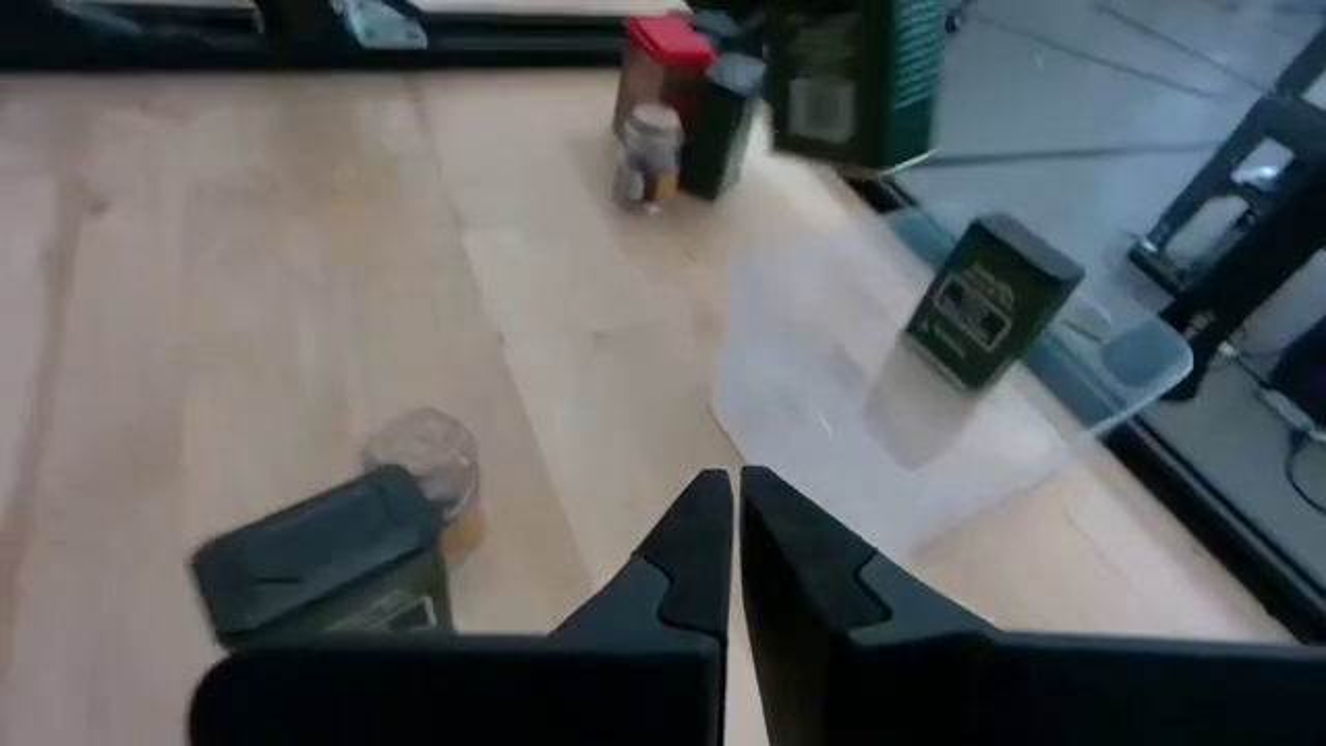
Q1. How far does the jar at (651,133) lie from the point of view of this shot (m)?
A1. 0.420

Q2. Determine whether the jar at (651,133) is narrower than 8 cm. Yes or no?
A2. Yes

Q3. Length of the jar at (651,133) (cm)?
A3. 6.7

